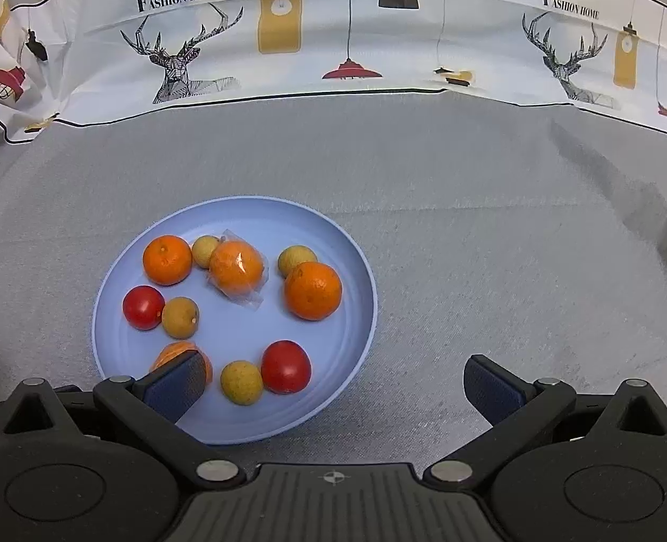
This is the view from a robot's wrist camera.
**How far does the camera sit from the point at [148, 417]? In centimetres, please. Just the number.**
7

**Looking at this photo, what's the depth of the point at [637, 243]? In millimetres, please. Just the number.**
317

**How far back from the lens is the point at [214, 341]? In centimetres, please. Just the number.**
26

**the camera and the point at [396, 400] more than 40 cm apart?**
No.

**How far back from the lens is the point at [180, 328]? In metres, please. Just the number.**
0.25

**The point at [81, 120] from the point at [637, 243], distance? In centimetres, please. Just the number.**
69

